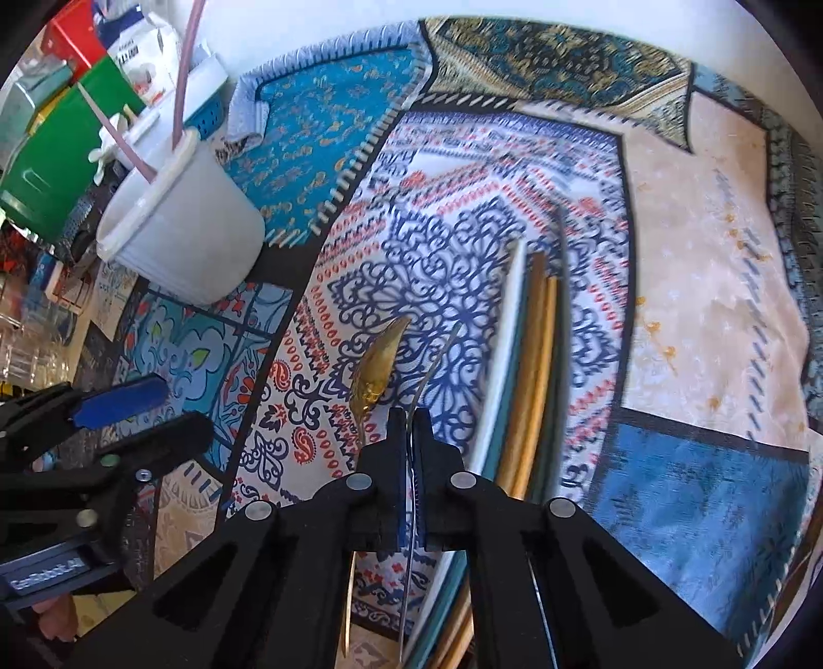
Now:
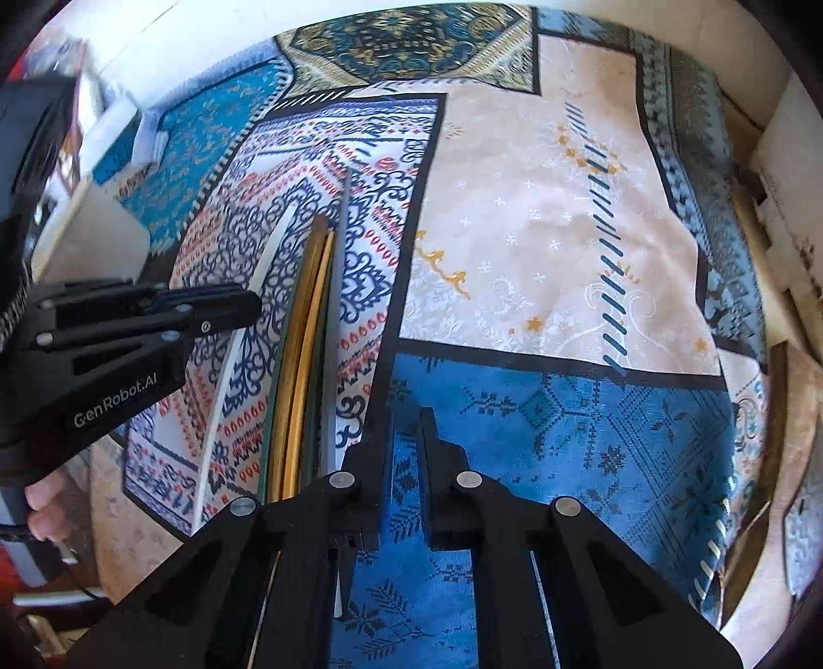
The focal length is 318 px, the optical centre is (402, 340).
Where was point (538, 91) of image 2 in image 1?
[689, 149]
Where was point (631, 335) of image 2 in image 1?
[764, 415]
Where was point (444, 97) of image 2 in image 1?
[620, 138]
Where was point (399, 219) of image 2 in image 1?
[621, 279]
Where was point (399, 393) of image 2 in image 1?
[619, 463]
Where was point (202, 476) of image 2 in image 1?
hidden
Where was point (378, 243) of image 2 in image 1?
[602, 301]
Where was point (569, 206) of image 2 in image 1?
[734, 289]
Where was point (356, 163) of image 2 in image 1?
[556, 196]
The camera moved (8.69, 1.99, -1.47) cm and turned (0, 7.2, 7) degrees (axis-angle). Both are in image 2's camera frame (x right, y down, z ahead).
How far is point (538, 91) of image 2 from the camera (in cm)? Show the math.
In image 1: (689, 149)
Lens distortion: too large to triangulate
Estimated depth ≈ 18.2 cm
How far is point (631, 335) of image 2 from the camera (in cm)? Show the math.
In image 1: (764, 415)
Lens distortion: too large to triangulate
Estimated depth ≈ 12.1 cm
